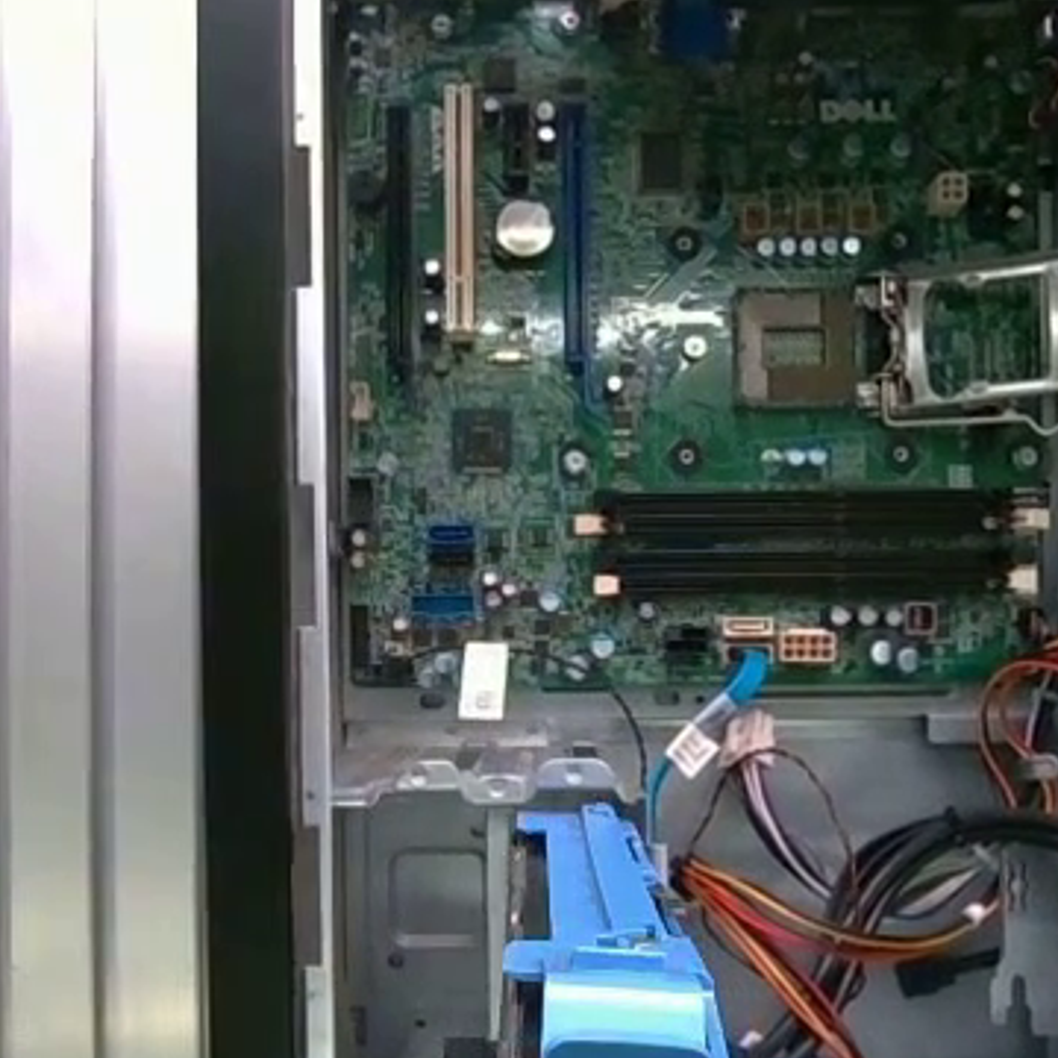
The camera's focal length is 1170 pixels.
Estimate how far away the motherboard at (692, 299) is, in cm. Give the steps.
Real size: about 23.3 cm
Edges: (687, 684), (697, 14)
Size in the image = sqrt((697 - 687)^2 + (684 - 14)^2) = 670 px
Depth = focal length * real size / size in the image = 1170 * 23.3 / 670 = 40.7 cm
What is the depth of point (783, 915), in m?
0.350
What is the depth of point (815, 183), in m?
0.405
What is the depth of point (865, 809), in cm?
41.8
